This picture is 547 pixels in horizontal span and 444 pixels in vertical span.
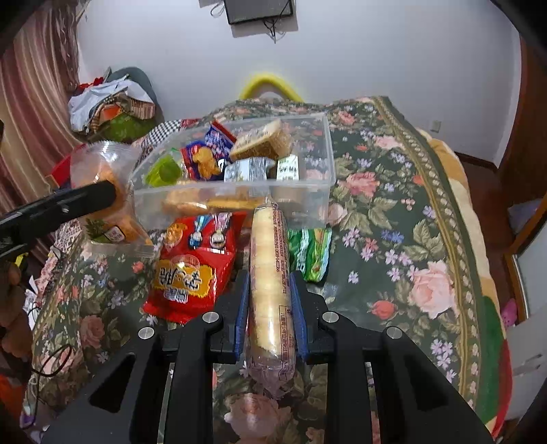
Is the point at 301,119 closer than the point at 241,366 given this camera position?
No

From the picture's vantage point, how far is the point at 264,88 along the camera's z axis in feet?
3.925

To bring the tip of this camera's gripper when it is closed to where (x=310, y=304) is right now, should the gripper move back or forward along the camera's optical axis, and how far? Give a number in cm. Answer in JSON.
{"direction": "back", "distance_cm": 4.5}

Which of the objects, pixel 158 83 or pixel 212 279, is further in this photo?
pixel 158 83

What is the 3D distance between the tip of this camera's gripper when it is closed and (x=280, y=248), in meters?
0.028

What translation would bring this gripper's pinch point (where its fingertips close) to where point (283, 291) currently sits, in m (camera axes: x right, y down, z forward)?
(0.007, -0.005, -0.030)

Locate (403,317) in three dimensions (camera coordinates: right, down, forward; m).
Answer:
(0.112, 0.074, 0.135)

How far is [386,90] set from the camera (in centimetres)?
101.6

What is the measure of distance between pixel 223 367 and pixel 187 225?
135 mm

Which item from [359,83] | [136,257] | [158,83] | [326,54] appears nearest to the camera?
[136,257]

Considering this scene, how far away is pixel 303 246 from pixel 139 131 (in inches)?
64.63

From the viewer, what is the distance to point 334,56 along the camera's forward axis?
937 mm

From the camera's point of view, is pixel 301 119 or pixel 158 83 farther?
pixel 158 83

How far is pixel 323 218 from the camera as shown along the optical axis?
193 millimetres

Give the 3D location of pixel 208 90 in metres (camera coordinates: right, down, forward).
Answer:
(-0.427, -0.981, 1.247)

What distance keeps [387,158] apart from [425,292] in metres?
0.214

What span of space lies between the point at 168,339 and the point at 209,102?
1.630 m

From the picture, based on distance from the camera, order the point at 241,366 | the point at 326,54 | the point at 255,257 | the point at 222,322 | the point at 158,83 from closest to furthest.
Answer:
the point at 222,322 < the point at 255,257 < the point at 241,366 < the point at 326,54 < the point at 158,83

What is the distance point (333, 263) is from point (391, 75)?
1454 millimetres

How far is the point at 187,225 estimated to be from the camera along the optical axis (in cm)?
19.8

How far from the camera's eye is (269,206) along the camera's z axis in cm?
14.2

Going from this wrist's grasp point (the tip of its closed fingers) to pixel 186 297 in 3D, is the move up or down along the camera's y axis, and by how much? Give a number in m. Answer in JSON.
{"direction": "down", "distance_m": 0.023}

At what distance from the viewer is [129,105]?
108.6 centimetres

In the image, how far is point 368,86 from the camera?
1.038 meters

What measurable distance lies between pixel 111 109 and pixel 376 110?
157.5 cm

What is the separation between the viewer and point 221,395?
0.375 ft

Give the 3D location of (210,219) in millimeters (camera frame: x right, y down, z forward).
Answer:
(-53, -7, 192)
